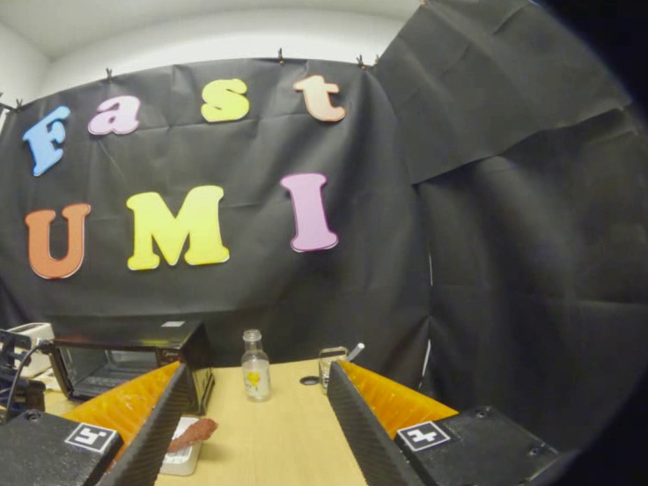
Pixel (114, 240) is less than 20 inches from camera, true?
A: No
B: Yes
A
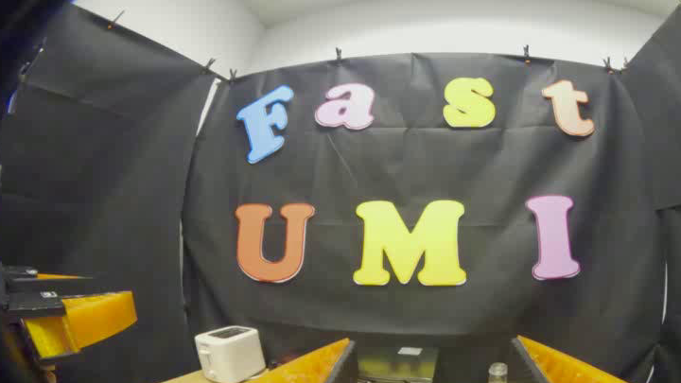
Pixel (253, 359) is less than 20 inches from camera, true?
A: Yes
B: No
B
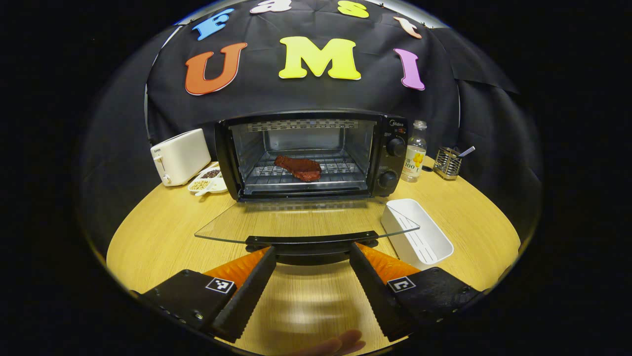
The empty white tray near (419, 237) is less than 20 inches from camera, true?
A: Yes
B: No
A
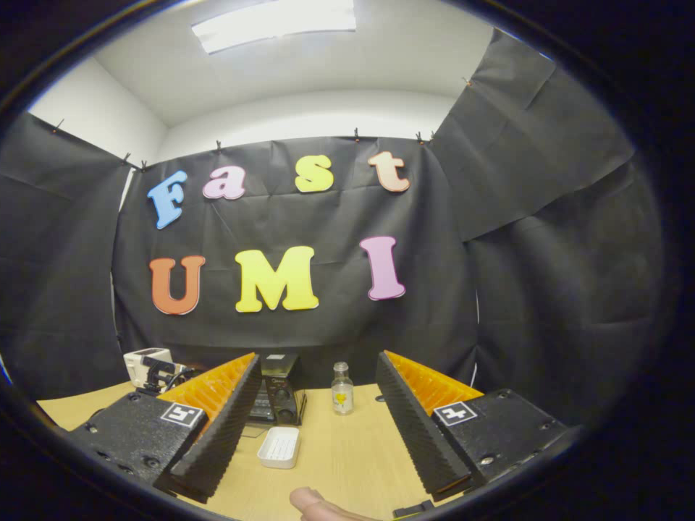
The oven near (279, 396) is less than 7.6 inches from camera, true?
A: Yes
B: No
B
